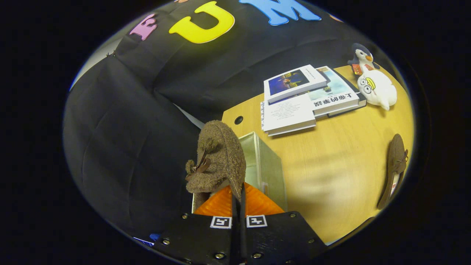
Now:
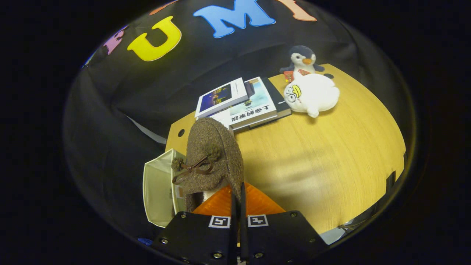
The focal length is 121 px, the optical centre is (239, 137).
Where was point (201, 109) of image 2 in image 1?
[271, 93]
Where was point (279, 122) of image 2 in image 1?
[357, 112]
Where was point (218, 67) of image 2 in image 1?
[280, 53]
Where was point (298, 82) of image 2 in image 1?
[369, 75]
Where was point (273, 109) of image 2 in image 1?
[356, 97]
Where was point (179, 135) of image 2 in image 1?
[235, 123]
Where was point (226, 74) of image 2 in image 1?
[287, 62]
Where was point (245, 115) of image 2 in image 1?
[329, 100]
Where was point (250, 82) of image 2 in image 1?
[320, 70]
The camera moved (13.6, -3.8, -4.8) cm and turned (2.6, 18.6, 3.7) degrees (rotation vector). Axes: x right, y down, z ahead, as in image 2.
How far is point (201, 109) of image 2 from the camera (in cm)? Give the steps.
In image 1: (271, 93)
Lens distortion: too large to triangulate
Estimated depth ≈ 47.4 cm
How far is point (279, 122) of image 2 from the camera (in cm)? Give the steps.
In image 1: (357, 112)
Lens distortion: too large to triangulate
Estimated depth ≈ 39.8 cm
